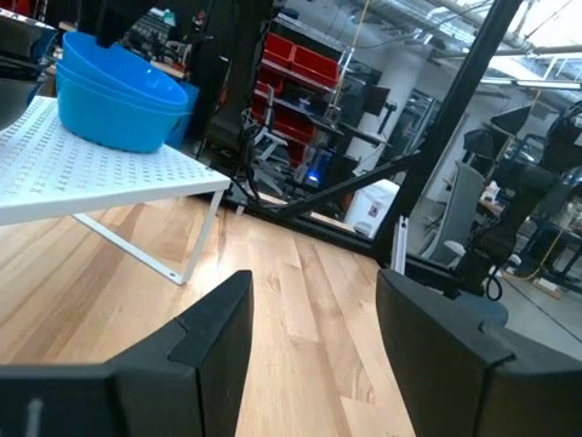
The white perforated rack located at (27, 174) is on the left or the right of the end effector? -> left
Would the blue bowl located at (118, 125) remain out ahead of the end effector after it moves 0.4 m forward? -> no
Up or down from the gripper's aim in the wrist cam: how far to the blue bowl located at (118, 125)? Use meters. -> 0.019 m up
How far to go forward till I'm level with the white perforated rack? Use meters. -> 0.143 m
